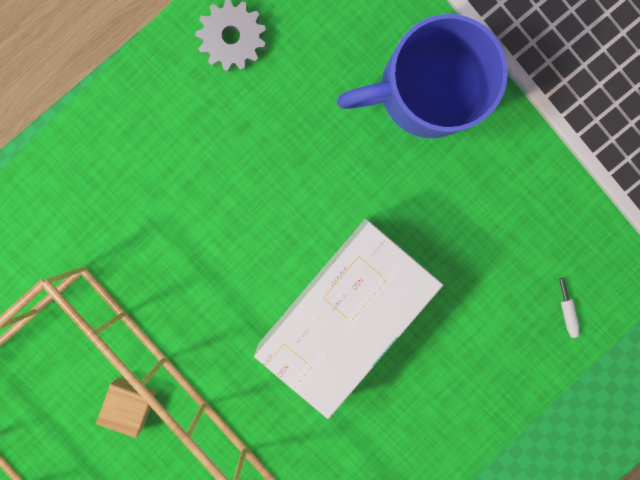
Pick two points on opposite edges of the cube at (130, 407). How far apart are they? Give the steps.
True span ≈ 3.3 cm
Edge pixels: (105, 399), (147, 414)
Span in the image = sqrt((147 - 105)^2 + (414 - 399)^2) = 45 px
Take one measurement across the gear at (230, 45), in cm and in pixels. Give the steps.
True span ≈ 4.8 cm
Edge pixels: (228, 72), (233, 7)
Span in the image = sqrt((233 - 228)^2 + (72 - 7)^2) = 65 px
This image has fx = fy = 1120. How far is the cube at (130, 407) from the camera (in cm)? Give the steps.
Depth = focal length * true span / span in the image = 1120 * 3.3 / 45 = 82.1 cm
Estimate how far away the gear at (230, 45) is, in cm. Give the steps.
Depth = focal length * true span / span in the image = 1120 * 4.8 / 65 = 82.7 cm
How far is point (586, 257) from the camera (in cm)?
86.7
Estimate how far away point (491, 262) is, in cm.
86.7
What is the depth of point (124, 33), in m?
1.580
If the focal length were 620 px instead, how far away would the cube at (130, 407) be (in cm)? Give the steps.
Depth = focal length * true span / span in the image = 620 * 3.3 / 45 = 45.5 cm
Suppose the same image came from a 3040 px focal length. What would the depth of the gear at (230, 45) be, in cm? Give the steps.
Depth = focal length * true span / span in the image = 3040 * 4.8 / 65 = 224.5 cm
